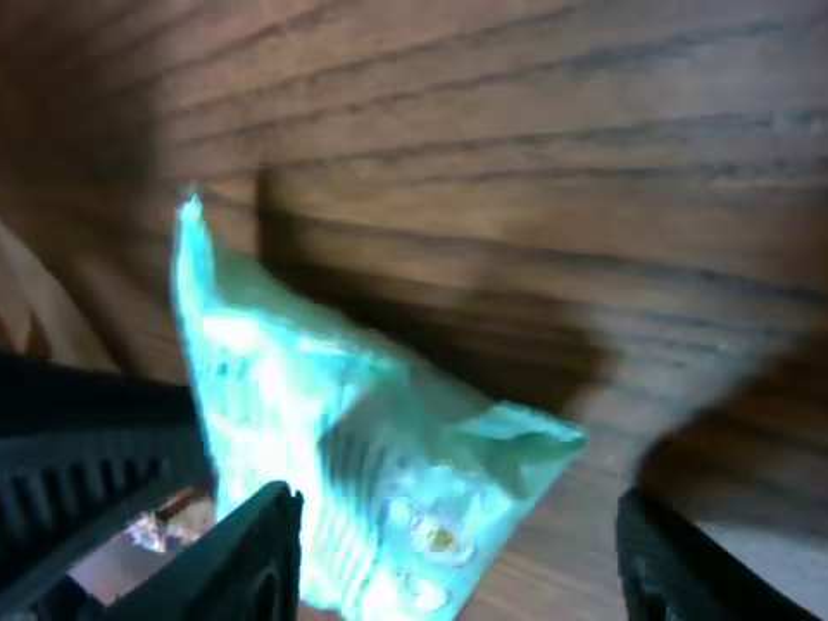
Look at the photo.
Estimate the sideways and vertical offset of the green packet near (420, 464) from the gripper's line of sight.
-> Left 1 centimeter, up 1 centimeter.
